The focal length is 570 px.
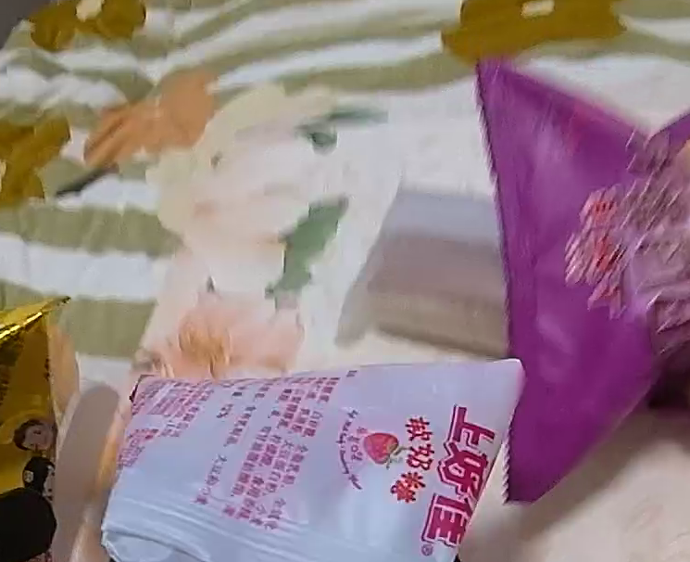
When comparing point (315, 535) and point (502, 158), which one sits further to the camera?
point (502, 158)

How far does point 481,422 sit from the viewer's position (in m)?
0.098

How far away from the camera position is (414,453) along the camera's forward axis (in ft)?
0.302

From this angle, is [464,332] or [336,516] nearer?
[336,516]

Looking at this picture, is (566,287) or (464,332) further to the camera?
(464,332)

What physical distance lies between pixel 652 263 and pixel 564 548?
0.103 m

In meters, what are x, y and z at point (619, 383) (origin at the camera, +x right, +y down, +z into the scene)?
(0.079, 0.026, 0.148)

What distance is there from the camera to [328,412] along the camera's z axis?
0.100 m

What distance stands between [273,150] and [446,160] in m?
0.120

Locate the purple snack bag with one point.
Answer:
(585, 282)

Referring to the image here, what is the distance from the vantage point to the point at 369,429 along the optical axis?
95 mm

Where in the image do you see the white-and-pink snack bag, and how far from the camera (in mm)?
(307, 514), 87 mm

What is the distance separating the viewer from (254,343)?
0.277 meters

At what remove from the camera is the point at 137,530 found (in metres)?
0.089

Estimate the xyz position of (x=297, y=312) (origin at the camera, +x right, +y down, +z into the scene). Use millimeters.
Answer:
(-23, 16, 280)

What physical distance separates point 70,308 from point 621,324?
670 millimetres

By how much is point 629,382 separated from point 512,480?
0.151ft

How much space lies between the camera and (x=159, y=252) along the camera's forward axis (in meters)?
0.678

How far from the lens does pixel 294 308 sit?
283 mm
